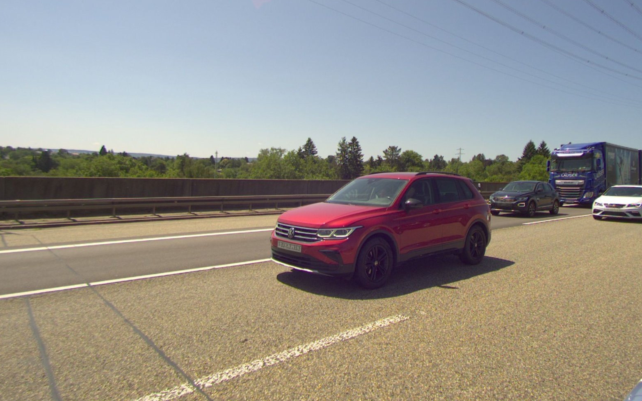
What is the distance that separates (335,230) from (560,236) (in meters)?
8.61

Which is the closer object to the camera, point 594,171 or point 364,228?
point 364,228

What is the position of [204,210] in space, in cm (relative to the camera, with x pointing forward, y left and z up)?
(1679, 476, -38)

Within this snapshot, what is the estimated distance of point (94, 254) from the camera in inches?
314

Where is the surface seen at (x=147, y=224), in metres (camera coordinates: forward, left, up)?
(13.33, 5.61, -0.72)

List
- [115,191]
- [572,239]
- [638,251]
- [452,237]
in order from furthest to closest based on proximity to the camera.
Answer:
[115,191] → [572,239] → [638,251] → [452,237]

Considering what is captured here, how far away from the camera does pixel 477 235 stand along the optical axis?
7.52m

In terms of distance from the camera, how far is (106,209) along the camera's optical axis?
14778mm

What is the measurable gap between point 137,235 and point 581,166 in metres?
24.3

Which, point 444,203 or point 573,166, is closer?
point 444,203

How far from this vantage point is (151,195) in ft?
51.7

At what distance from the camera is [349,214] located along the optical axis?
564 centimetres

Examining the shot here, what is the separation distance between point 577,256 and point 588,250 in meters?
0.92

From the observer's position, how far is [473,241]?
7.47 metres

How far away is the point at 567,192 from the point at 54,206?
1019 inches

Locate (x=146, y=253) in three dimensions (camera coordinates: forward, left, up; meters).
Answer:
(8.12, 3.43, -0.99)

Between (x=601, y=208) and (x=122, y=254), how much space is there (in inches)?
678

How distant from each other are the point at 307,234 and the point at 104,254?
448 centimetres

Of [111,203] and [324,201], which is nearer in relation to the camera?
[324,201]

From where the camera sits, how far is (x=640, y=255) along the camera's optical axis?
27.2 feet

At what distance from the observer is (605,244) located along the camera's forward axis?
978 cm

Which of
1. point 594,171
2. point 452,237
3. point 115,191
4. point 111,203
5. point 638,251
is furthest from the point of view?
point 594,171

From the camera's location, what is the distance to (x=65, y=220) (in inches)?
514
